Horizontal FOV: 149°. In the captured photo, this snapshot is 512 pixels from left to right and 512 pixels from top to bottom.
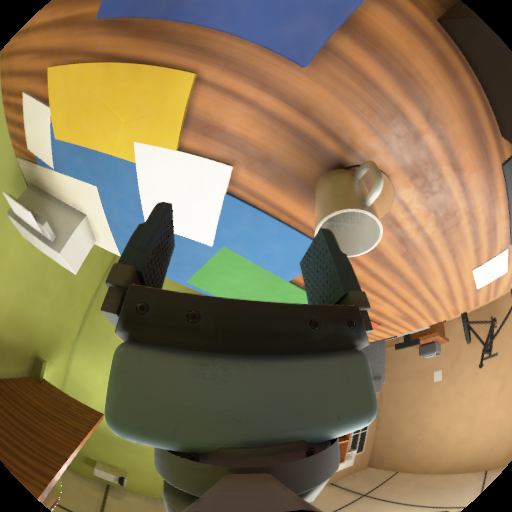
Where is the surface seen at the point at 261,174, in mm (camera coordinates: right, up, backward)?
(8, 124, -282)

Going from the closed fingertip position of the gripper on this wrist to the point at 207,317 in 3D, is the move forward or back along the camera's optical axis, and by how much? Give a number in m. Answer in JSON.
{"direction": "back", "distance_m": 0.070}

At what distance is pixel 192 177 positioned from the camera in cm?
29.6

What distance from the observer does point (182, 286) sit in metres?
2.23

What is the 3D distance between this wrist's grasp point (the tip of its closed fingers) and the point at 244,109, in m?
0.19

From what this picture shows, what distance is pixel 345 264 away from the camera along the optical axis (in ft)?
0.34

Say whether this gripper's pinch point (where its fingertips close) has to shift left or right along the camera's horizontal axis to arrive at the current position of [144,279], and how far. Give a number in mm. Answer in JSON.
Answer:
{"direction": "left", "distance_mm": 42}

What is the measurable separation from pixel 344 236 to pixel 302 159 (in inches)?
4.87

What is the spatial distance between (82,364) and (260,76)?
8.203 feet

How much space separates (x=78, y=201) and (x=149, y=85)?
43.9cm

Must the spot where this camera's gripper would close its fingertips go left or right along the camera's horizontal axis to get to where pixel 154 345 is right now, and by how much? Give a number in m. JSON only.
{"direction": "left", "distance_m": 0.024}

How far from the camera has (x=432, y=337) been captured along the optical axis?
1.72 metres

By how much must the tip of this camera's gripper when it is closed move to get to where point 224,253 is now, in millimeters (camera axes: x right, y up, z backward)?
(-66, -7, -331)

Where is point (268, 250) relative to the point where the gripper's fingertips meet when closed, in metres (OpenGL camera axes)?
(0.034, -0.001, -0.289)

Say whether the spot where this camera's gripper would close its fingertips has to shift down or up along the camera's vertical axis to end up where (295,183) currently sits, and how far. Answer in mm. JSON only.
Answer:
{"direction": "up", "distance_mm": 97}

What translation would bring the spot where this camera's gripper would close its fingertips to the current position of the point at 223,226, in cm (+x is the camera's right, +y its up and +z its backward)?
(-5.6, 4.5, -25.3)

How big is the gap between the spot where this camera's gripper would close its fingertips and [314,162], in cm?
18.9

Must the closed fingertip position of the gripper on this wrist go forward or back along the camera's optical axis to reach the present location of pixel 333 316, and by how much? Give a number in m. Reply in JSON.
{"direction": "back", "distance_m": 0.058}

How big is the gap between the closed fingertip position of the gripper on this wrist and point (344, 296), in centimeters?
7.3

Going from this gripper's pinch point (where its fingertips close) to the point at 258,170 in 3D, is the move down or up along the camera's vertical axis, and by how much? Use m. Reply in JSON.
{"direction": "up", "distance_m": 0.115}
